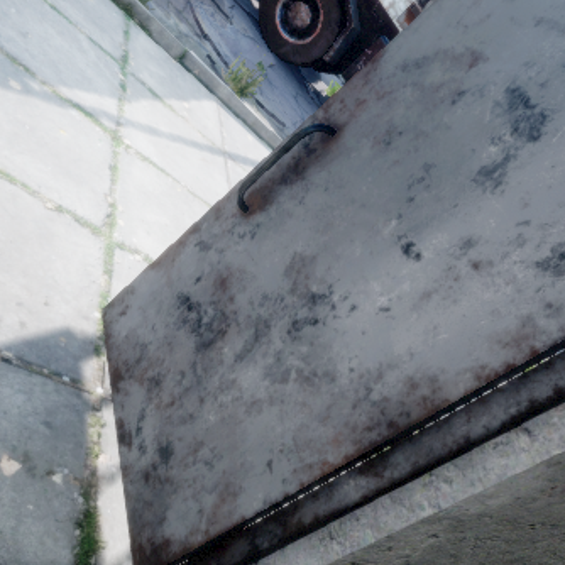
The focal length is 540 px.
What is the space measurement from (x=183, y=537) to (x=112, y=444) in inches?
25.1

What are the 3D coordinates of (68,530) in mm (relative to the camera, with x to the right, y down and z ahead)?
(-721, 848, 1821)

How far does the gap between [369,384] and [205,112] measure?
4.33m

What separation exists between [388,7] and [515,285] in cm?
2527

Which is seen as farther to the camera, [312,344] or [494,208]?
[312,344]

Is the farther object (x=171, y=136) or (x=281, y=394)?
(x=171, y=136)

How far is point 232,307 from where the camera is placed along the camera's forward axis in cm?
191

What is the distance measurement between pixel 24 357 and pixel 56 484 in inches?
20.4

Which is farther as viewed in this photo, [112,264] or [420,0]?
[420,0]

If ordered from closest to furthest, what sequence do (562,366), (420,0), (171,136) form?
(562,366)
(171,136)
(420,0)

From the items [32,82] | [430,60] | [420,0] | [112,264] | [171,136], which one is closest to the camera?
[430,60]

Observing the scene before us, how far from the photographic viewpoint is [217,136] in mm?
5152

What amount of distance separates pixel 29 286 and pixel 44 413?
0.60 metres

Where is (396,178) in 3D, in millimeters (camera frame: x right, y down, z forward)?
(342, -295, 1626)

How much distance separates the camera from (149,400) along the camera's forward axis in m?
2.03

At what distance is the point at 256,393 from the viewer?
5.55ft

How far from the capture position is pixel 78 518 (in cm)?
187

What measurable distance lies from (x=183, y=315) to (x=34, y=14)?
2.83 metres

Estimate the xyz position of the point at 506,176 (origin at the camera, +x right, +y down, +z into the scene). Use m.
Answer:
(0.58, -0.26, 1.38)

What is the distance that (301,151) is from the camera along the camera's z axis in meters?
1.95

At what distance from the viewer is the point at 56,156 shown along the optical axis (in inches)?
123

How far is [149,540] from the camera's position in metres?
1.77

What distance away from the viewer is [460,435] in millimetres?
1235
